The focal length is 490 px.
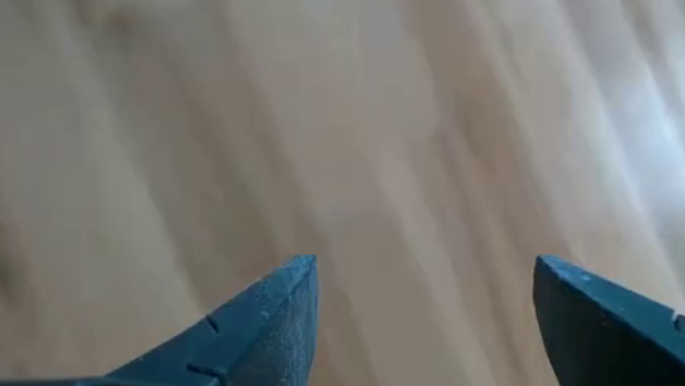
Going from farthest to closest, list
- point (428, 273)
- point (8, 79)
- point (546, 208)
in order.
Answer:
point (546, 208)
point (428, 273)
point (8, 79)

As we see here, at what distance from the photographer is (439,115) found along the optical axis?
222 millimetres

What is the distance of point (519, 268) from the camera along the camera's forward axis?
22.4cm

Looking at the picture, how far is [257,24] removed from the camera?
0.665 feet

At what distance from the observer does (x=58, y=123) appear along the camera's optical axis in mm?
178

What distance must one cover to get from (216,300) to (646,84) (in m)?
0.25

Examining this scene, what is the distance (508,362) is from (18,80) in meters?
0.22

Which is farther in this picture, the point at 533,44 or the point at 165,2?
the point at 533,44

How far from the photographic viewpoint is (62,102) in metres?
0.18

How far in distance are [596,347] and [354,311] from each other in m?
0.13

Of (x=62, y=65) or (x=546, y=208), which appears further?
(x=546, y=208)

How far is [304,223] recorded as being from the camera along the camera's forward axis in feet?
0.65

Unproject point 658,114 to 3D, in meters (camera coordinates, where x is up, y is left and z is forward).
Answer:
(0.045, -0.179, 0.262)

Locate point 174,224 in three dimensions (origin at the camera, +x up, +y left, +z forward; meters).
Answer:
(-0.012, 0.061, 0.185)

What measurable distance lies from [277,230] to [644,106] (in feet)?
0.70

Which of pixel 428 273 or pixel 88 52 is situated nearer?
pixel 88 52

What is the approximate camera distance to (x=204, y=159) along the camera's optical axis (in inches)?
7.51

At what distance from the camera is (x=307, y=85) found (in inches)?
8.10

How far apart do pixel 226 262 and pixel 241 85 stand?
69 millimetres

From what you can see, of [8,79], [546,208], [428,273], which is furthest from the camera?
[546,208]

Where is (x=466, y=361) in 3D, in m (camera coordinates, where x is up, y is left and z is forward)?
(-0.074, -0.055, 0.211)

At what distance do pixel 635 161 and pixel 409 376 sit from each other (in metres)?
0.17

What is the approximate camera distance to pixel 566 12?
251 millimetres
